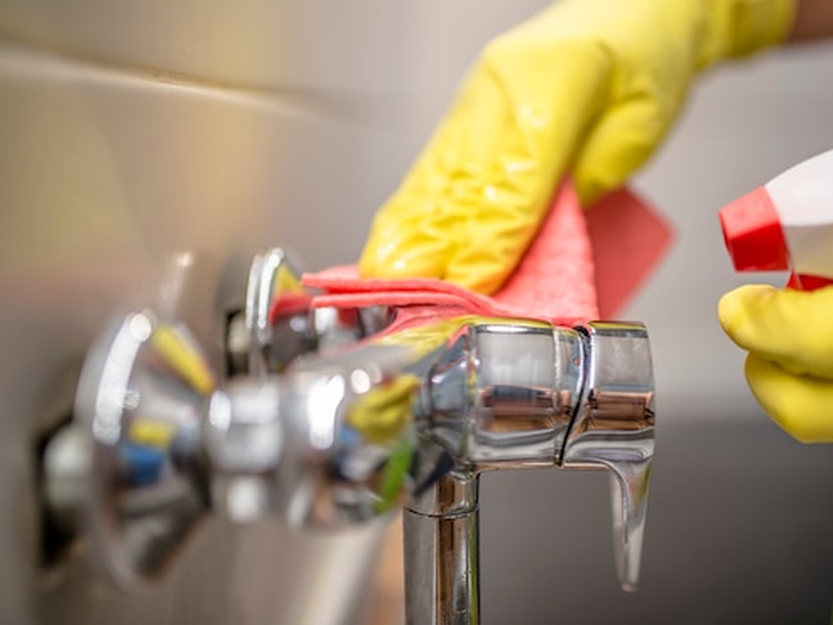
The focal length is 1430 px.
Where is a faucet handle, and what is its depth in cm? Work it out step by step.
Position in the image: (617, 433)
Endpoints: (610, 325), (627, 588)
Apparent span = sqrt((627 - 610)^2 + (588 - 325)^2) = 264 px
Real span ≈ 8.9 cm
Distance from the camera = focal length * real span / apparent span = 1430 * 8.9 / 264 = 48.2 cm
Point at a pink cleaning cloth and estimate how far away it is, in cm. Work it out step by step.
Position in the image: (543, 276)
Endpoints: (316, 306), (668, 242)
Apparent span = sqrt((668 - 316)^2 + (306 - 242)^2) = 358 px
Real span ≈ 17.3 cm
Distance from the camera = focal length * real span / apparent span = 1430 * 17.3 / 358 = 69.1 cm
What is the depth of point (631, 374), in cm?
47.6
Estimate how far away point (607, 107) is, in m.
0.846
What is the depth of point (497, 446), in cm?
46.5
